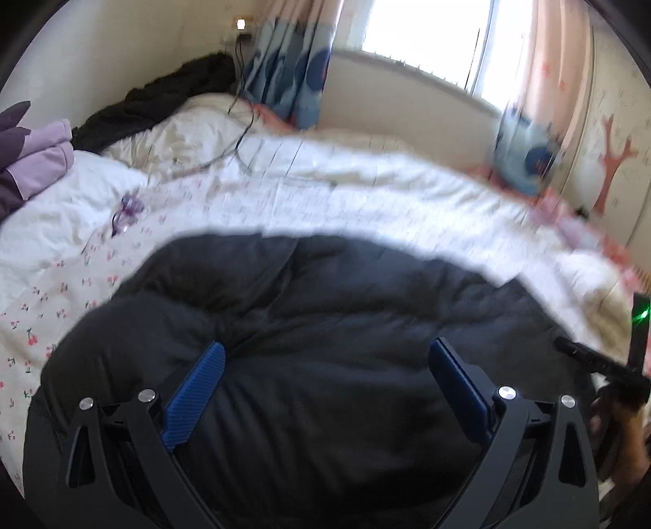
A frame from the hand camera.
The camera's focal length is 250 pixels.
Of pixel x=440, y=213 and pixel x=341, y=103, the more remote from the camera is pixel x=341, y=103.
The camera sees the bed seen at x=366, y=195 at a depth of 57.2 cm.
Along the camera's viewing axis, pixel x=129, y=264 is 23.3 cm out.
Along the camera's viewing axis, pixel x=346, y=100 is 85.0 cm out.
